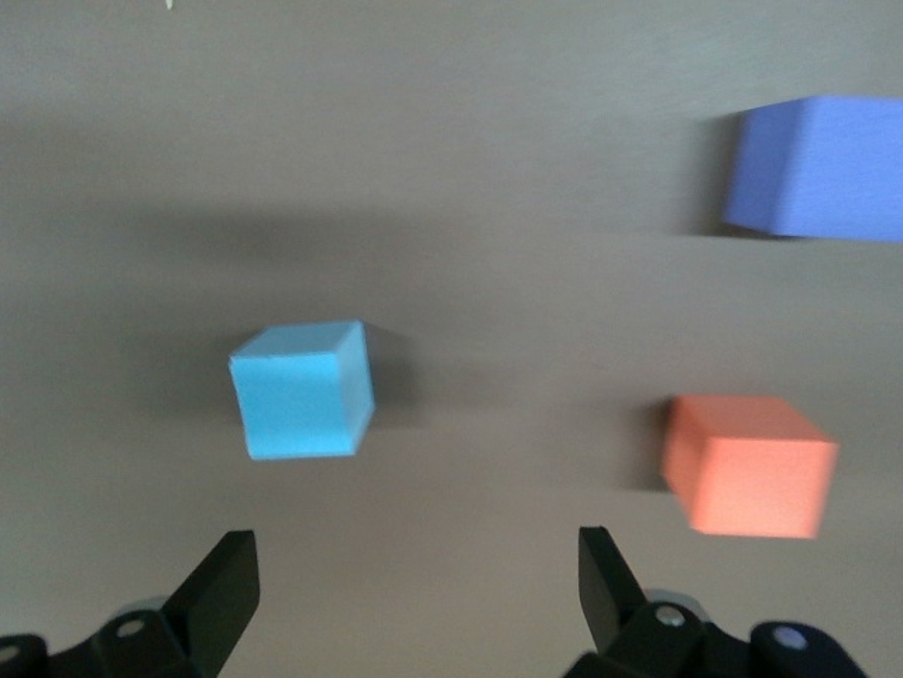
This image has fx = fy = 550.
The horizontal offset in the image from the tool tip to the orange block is 16.8 cm right.
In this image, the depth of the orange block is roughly 28.9 cm.
